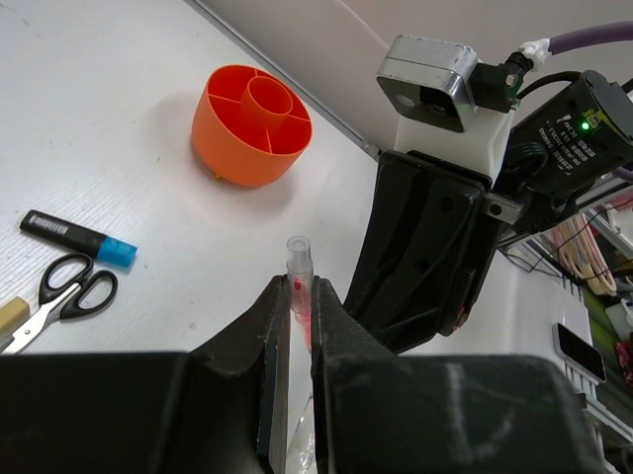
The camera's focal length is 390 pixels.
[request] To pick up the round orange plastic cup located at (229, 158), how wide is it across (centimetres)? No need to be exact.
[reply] About 15 centimetres across.
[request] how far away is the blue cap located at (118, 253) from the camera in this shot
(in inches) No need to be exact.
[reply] That's 16 inches.
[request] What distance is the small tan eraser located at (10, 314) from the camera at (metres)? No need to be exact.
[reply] The small tan eraser located at (10, 314) sits about 0.32 metres away.
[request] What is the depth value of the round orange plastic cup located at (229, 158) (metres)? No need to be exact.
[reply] Looks like 0.48 metres.
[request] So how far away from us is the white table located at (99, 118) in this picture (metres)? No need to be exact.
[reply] Maybe 0.47 metres.
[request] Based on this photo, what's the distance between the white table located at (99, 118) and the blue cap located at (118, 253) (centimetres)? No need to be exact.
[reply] Roughly 19 centimetres.
